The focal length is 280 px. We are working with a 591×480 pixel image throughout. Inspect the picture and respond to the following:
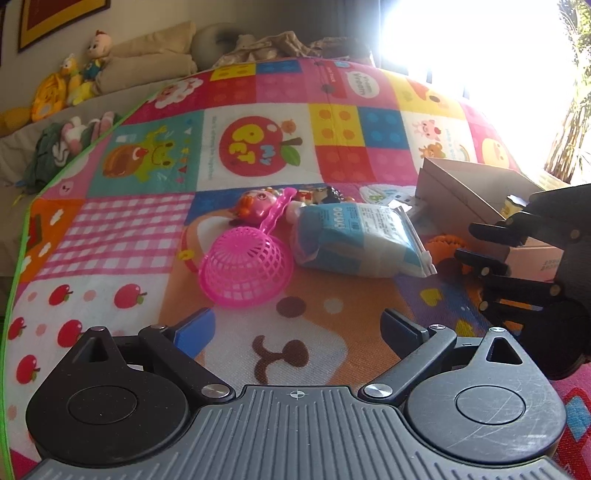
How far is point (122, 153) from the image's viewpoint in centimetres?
41.9

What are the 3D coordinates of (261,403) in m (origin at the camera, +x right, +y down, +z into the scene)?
(-0.008, 0.037, 0.057)

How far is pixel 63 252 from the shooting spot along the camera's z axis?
0.864ft

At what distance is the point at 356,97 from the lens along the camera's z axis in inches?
20.13

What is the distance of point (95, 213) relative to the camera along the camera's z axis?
0.340 metres

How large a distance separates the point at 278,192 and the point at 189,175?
186mm

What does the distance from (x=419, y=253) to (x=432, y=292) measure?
0.040 metres

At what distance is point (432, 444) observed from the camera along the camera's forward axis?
0.130ft

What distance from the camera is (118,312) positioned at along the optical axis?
7.69 inches

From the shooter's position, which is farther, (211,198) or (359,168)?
(359,168)

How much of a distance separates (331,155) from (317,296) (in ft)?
1.069

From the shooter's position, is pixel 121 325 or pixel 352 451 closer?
pixel 352 451

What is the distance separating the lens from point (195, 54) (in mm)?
936

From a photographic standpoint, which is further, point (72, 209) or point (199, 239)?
point (72, 209)

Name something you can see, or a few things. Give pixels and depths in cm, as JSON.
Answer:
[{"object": "play mat", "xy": [155, 236], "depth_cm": 29.3}]

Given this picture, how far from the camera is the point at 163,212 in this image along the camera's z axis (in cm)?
34.6

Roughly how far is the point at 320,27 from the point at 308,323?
116.5 centimetres

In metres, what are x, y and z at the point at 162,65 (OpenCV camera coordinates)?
(-0.572, -0.761, 0.894)
